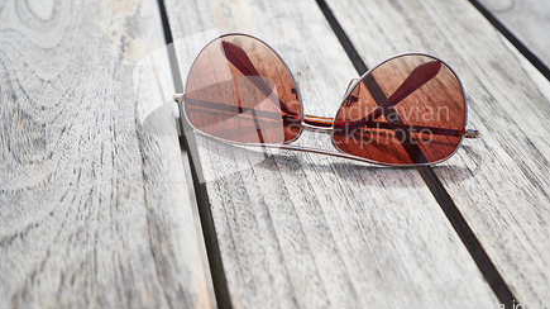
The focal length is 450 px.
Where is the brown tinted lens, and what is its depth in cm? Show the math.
Pixel: (403, 113)
Endpoints: (333, 136), (463, 94)
Apparent span = √((463 - 333)² + (136 - 94)²) = 137 px
Real span ≈ 6.1 cm
Distance from the camera = focal length × real span / apparent span = 450 × 6.1 / 137 = 20.0 cm
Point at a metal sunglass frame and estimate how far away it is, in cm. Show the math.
Pixel: (333, 127)
Endpoints: (173, 96), (479, 132)
Apparent span = √((479 - 173)² + (132 - 96)²) = 308 px
Real span ≈ 13.7 cm
Distance from the camera = focal length × real span / apparent span = 450 × 13.7 / 308 = 20.0 cm
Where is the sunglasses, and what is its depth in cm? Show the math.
Pixel: (360, 123)
Endpoints: (173, 95), (477, 131)
Apparent span = √((477 - 173)² + (131 - 95)²) = 306 px
Real span ≈ 13.8 cm
Distance from the camera = focal length × real span / apparent span = 450 × 13.8 / 306 = 20.3 cm
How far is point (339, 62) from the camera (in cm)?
25.2
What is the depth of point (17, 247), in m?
0.167
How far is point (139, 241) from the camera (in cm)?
17.1
